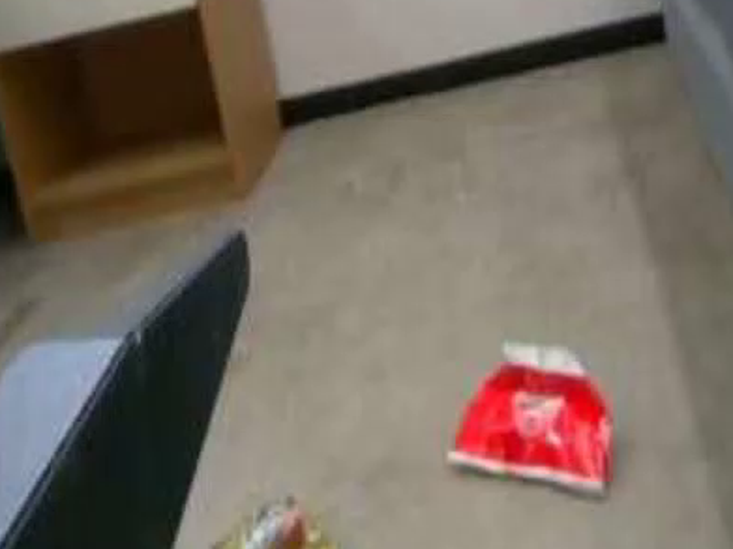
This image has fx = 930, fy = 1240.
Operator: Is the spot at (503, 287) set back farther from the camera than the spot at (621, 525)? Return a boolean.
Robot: True
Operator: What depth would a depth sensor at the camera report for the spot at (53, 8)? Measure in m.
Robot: 1.65
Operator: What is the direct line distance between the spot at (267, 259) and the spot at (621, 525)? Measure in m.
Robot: 0.80
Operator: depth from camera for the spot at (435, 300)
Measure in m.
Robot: 1.22
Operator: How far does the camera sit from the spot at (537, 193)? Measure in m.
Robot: 1.41
